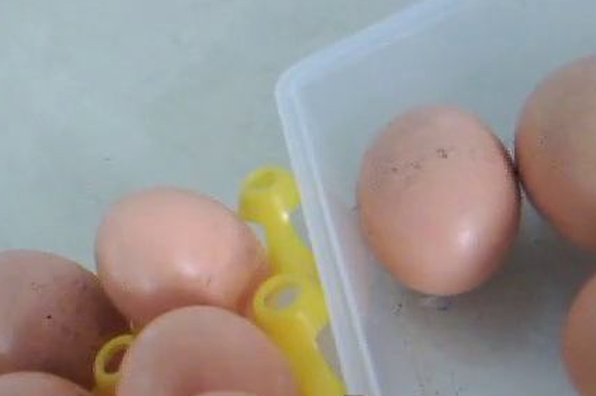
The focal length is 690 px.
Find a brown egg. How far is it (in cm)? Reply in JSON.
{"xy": [591, 121], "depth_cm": 16.5}
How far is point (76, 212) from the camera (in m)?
0.323
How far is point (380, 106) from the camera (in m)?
0.263
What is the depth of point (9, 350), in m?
0.188
